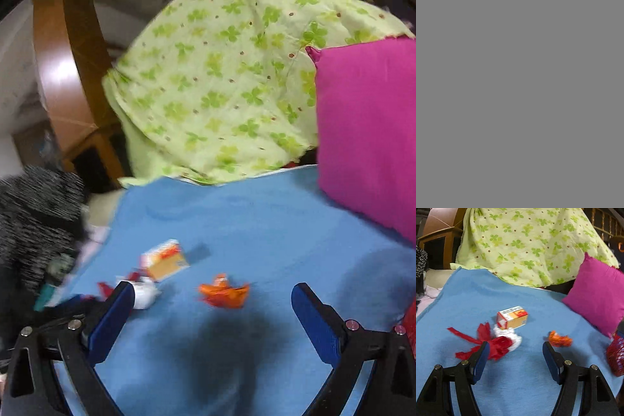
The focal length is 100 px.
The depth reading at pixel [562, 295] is 29.0 inches.
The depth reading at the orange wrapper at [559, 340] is 10.1 inches.
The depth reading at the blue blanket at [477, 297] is 16.1 inches.
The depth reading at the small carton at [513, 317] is 10.6 inches.
